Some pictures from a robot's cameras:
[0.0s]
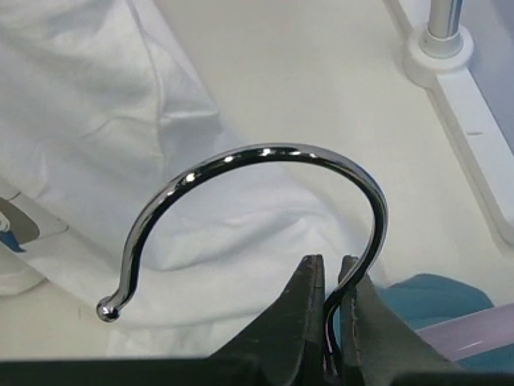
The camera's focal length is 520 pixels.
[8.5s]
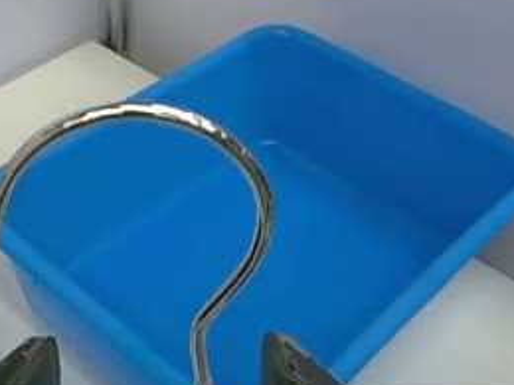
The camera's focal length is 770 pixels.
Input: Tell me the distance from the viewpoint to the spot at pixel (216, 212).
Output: The distance from the camera to the spot at pixel (216, 212) is 75.9 centimetres.
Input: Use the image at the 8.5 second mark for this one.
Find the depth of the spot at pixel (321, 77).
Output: The picture puts the spot at pixel (321, 77) at a depth of 78.2 centimetres.
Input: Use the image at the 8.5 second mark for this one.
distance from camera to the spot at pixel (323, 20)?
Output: The distance between the lens and the spot at pixel (323, 20) is 79.5 centimetres.
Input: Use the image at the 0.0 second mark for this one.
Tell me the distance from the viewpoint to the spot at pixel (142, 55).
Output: The camera sees the spot at pixel (142, 55) at a depth of 22.4 centimetres.
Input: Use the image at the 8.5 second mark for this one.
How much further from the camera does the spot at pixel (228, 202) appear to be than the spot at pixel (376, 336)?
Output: From the camera, the spot at pixel (228, 202) is more distant than the spot at pixel (376, 336) by 25.3 centimetres.
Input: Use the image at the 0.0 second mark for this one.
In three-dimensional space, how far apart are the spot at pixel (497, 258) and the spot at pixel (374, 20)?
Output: A straight line from the spot at pixel (497, 258) to the spot at pixel (374, 20) would be 24.9 centimetres long.
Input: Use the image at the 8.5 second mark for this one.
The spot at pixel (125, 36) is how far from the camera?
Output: As far as I can tell, the spot at pixel (125, 36) is 99.5 centimetres from the camera.
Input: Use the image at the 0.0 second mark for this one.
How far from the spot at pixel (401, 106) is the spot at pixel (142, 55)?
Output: Straight-line distance, the spot at pixel (142, 55) to the spot at pixel (401, 106): 26.3 centimetres.
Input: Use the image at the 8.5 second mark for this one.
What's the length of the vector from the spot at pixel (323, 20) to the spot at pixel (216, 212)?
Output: The real-world distance between the spot at pixel (323, 20) and the spot at pixel (216, 212) is approximately 21.8 centimetres.
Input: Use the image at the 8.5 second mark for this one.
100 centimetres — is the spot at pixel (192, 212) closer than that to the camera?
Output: Yes.
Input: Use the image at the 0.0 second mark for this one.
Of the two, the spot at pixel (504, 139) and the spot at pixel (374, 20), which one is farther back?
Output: Out of the spot at pixel (504, 139) and the spot at pixel (374, 20), the one further from the camera is the spot at pixel (374, 20).
